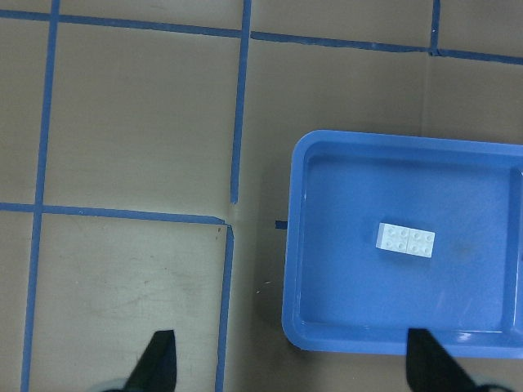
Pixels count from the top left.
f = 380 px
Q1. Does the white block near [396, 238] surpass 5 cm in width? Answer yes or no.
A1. No

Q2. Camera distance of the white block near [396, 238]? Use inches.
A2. 18.6

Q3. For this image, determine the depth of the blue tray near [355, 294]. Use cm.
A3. 48.7

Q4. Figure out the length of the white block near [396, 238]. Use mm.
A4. 69

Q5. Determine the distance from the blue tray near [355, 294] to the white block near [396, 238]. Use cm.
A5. 8.9

